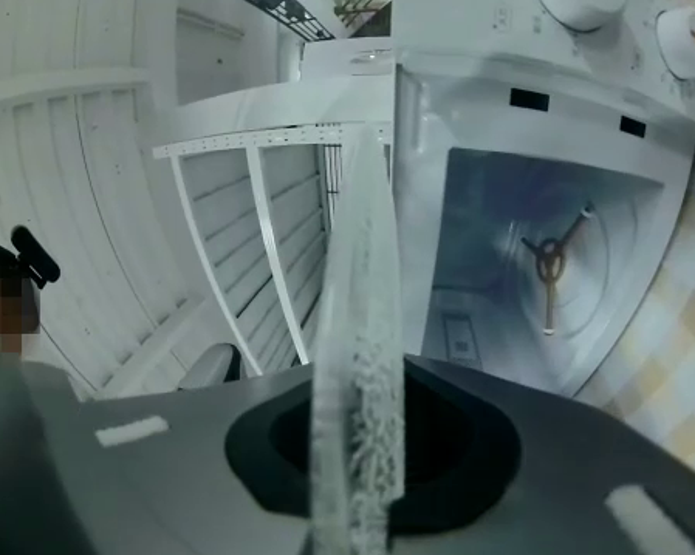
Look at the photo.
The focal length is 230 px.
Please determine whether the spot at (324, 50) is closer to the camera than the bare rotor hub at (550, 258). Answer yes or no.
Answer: no
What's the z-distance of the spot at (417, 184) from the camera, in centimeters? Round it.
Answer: about 12 centimeters
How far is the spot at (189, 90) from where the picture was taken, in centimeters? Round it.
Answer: about 328 centimeters
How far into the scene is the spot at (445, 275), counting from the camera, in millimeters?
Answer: about 437 millimeters
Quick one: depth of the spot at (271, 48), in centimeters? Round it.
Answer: about 454 centimeters
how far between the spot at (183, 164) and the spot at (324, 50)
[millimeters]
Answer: about 2733 millimeters
